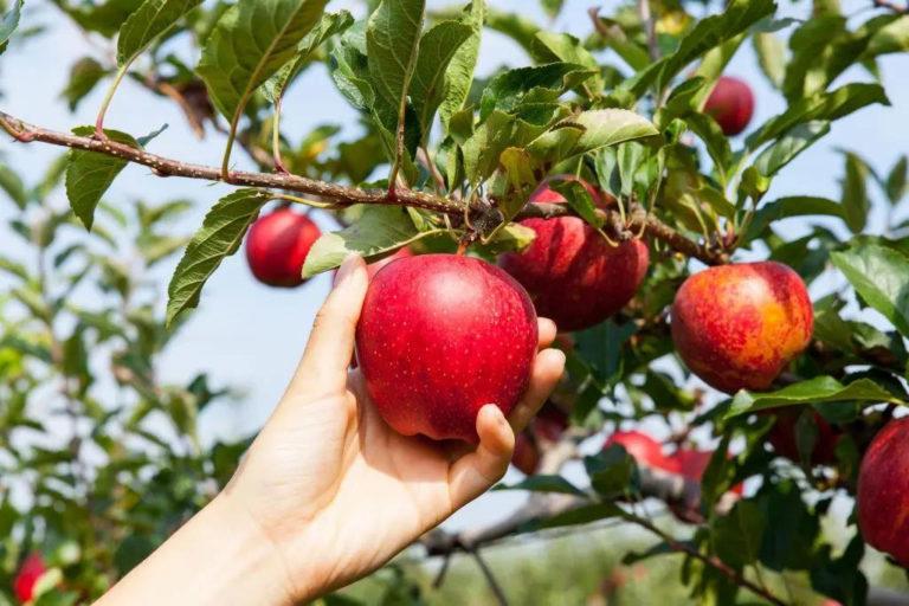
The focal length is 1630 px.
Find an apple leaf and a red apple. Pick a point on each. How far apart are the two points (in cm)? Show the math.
Apple leaf: pixel (810, 395), depth ~ 74.0 cm
Red apple: pixel (444, 342), depth ~ 70.0 cm
Offset across the image ~ 16.8 cm
Depth offset = 74.0 - 70.0 = 4.0 cm
Total distance = sqrt(offset across the image**2 + depth offset**2) = sqrt(16.8**2 + 4.0**2) = 17.3 cm
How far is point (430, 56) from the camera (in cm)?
69.2
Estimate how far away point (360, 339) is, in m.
0.734
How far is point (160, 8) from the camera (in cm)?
66.1
